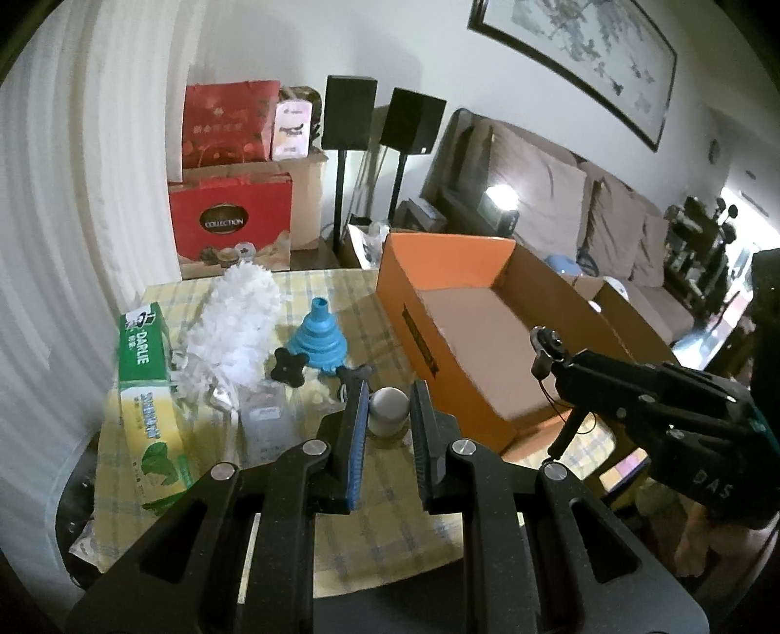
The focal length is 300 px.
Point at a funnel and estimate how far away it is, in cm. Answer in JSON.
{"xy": [318, 337], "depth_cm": 30.5}
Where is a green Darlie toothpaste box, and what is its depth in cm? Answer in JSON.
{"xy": [155, 430], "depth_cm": 17.6}
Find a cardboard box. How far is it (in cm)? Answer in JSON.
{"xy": [464, 302], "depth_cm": 45.7}
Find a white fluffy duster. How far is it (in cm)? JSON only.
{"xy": [225, 348], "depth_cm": 24.5}
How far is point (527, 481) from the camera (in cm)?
6.7
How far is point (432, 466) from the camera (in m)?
0.07
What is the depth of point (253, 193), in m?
0.58
